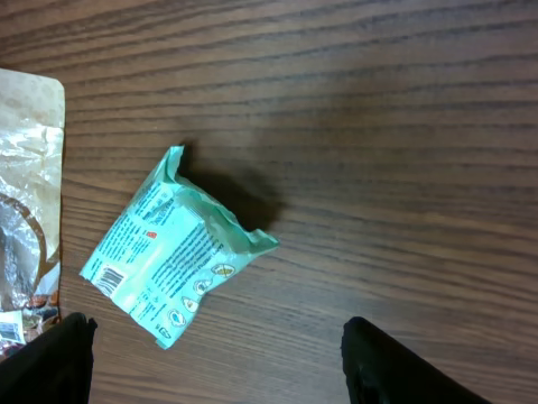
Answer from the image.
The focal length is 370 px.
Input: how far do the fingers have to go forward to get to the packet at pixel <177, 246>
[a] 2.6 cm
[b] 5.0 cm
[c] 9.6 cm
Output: [c]
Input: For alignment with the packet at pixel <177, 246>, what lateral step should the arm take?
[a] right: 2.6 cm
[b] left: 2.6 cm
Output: [b]
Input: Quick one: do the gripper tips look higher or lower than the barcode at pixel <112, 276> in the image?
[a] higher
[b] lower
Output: [b]
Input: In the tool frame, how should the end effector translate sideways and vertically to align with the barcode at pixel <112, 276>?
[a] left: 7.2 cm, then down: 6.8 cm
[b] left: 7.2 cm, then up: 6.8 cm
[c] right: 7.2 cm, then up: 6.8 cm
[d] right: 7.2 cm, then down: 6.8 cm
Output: [a]
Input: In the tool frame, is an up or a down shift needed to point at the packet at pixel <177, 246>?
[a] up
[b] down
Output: [b]
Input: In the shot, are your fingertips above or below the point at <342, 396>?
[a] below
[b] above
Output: [b]
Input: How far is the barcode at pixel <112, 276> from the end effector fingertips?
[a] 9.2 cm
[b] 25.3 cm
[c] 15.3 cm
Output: [c]
